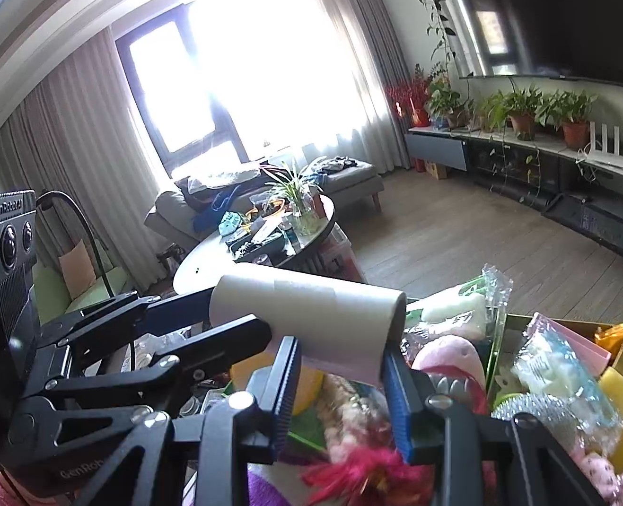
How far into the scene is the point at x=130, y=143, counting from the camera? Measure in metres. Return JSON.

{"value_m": 1.87}

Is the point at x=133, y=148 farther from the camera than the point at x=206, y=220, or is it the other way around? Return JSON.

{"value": "point at x=133, y=148"}

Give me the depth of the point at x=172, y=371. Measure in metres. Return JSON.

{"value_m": 0.09}

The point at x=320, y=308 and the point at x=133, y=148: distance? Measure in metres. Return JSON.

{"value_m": 2.43}

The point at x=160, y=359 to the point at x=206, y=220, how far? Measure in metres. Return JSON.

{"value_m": 1.54}

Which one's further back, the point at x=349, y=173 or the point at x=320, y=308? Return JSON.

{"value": "point at x=349, y=173"}

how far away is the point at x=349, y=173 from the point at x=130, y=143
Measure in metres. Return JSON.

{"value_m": 1.73}

